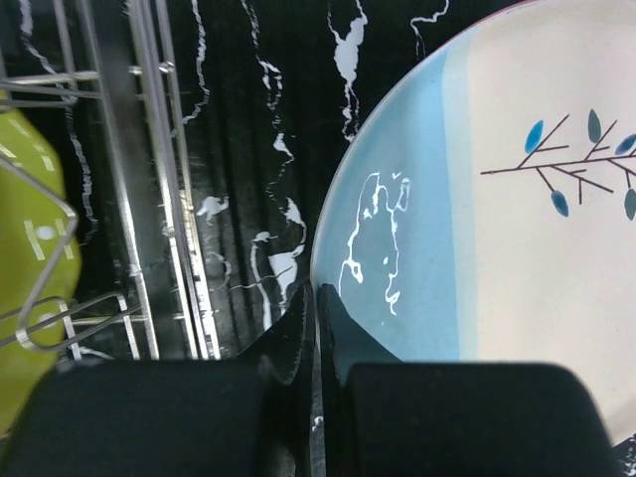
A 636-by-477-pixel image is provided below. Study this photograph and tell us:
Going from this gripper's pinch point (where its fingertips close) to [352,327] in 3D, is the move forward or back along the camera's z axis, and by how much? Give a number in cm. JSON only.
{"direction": "back", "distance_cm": 5.1}

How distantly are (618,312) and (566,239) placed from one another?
4.9cm

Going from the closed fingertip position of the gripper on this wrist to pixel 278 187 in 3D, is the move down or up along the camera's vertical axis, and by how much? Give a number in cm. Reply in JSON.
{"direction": "up", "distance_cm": 4.7}

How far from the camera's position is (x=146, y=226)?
0.200 meters

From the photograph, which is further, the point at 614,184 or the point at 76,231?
the point at 76,231

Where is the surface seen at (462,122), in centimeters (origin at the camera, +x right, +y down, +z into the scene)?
(6.1, -5.2, 16.7)

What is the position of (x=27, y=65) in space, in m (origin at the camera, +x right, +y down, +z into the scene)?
(-0.139, -0.084, 0.181)

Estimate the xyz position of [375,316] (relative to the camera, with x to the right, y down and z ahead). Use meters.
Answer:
(0.024, 0.033, 0.176)

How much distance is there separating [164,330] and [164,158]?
0.306ft

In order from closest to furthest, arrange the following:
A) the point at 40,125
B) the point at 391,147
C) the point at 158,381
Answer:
the point at 158,381 < the point at 391,147 < the point at 40,125

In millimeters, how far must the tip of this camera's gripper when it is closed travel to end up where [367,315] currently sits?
36

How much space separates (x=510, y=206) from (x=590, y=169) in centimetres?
4.1

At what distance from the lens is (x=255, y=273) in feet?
0.674

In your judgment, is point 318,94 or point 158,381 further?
point 318,94

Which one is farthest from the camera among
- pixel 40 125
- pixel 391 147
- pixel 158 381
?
pixel 40 125

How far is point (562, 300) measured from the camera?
192 millimetres

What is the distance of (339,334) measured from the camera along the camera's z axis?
0.093m

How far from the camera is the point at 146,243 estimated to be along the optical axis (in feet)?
0.663

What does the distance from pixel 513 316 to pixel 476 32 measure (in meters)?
0.131

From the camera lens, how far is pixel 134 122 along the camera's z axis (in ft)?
0.614

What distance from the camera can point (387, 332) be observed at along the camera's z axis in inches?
7.06

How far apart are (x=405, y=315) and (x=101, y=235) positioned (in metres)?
0.159

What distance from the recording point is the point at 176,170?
0.193 m

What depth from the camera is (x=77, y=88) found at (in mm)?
184

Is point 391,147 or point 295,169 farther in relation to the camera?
point 295,169

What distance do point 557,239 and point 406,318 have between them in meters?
0.083

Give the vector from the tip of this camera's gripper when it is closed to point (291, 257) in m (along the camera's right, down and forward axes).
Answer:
(-0.014, -0.012, 0.054)
